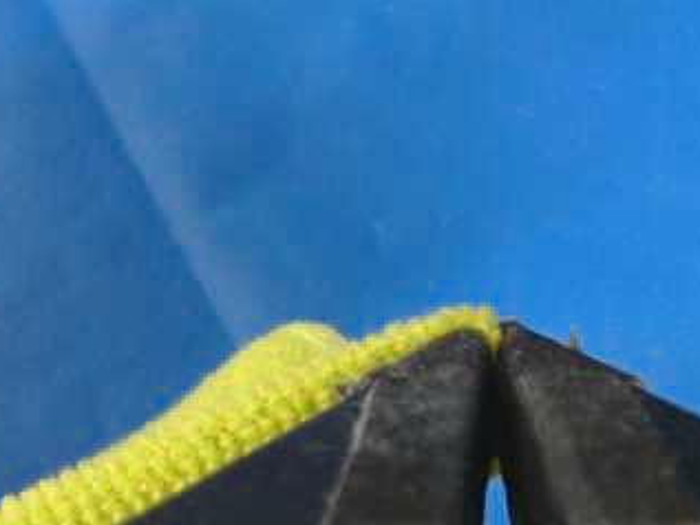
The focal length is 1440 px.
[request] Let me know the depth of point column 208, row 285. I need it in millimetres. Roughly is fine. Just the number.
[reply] 334
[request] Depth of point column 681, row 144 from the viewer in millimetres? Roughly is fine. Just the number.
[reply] 338
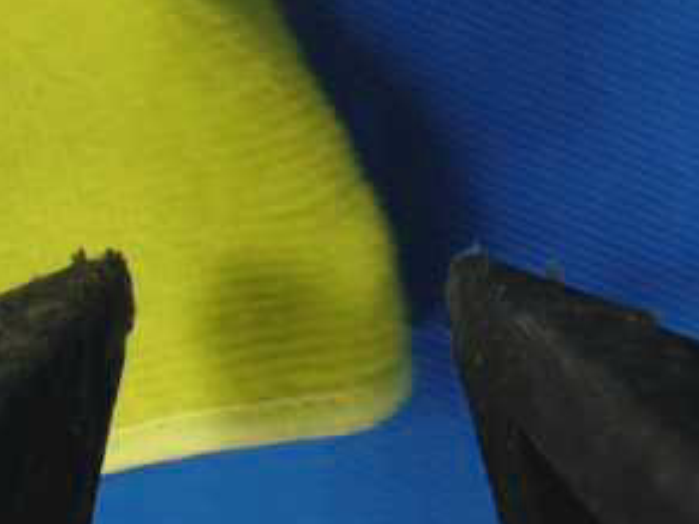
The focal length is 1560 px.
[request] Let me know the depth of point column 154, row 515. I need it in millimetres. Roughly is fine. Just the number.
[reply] 211
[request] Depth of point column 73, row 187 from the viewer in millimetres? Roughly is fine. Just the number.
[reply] 193
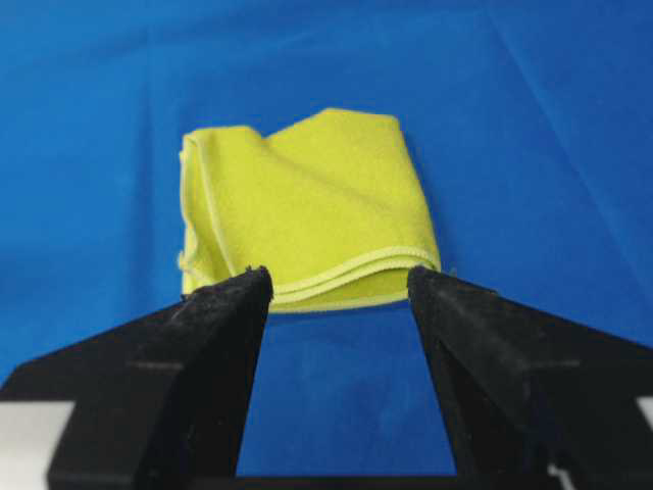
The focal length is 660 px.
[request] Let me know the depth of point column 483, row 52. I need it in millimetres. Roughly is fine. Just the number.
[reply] 498
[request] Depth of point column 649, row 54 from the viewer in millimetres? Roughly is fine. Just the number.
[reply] 472
